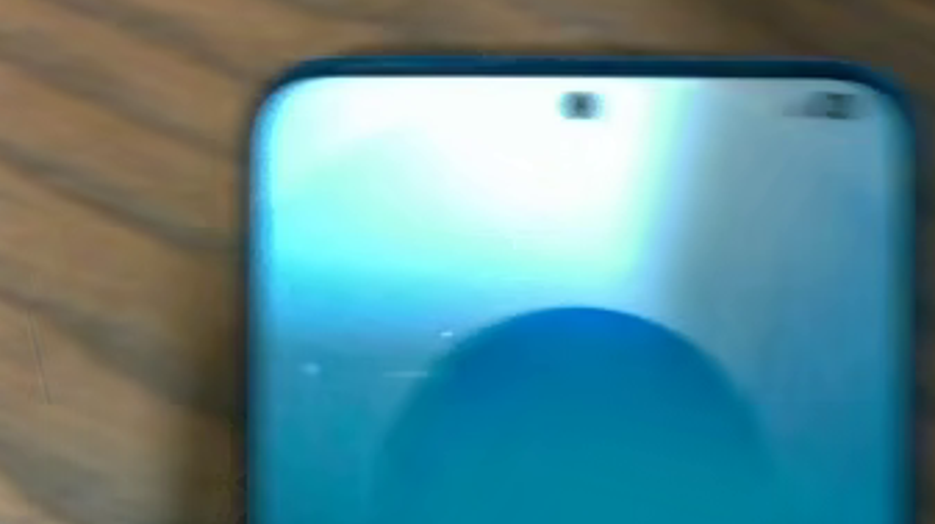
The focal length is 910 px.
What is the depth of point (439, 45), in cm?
10.9
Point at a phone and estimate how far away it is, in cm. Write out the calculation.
Location: (581, 256)
Edge pixels: (249, 462), (912, 466)
Size in the image = √((912 - 249)² + (466 - 462)²) = 663 px
Actual size ≈ 7.6 cm
Depth = focal length · actual size / size in the image = 910 · 7.6 / 663 = 10.4 cm
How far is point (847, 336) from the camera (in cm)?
10.2
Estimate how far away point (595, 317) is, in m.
0.101
